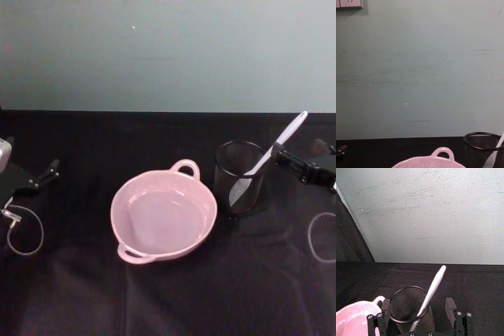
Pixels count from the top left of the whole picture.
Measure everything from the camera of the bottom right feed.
Along the viewing direction, how far away is point column 488, row 240?
(A) 29 inches
(B) 54 inches
=> (A)
Depth of point column 358, row 196 minus depth of point column 414, row 265?
(A) 22 inches
(B) 10 inches
=> (B)
Would you say point column 384, row 239 sits under 74 inches away from the camera?
(A) Yes
(B) No
=> (A)
How far away does point column 344, row 188 sit from the point where this was shot?
(A) 31 inches
(B) 15 inches
=> (A)
What is the distance between point column 390, row 229 and point column 344, row 188, measured point to point?
(A) 25 inches
(B) 15 inches
(C) 44 inches
=> (B)
More than 19 inches between the camera and point column 478, row 198?
(A) No
(B) Yes
=> (B)
